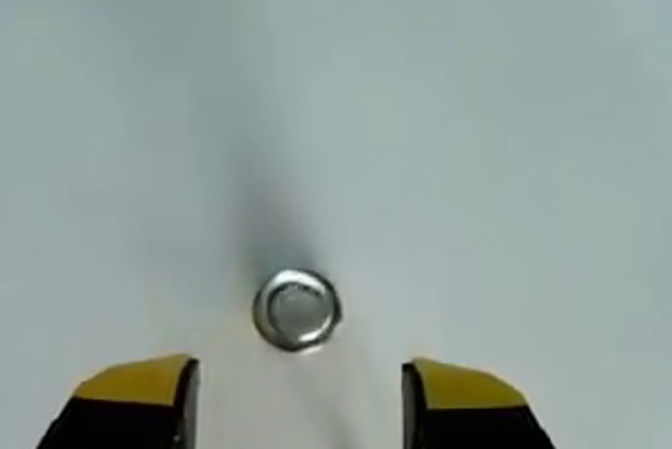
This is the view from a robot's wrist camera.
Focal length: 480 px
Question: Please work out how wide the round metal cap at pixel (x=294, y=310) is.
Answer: 3.6 centimeters.

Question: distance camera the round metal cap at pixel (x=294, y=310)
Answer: 19.5 centimeters.

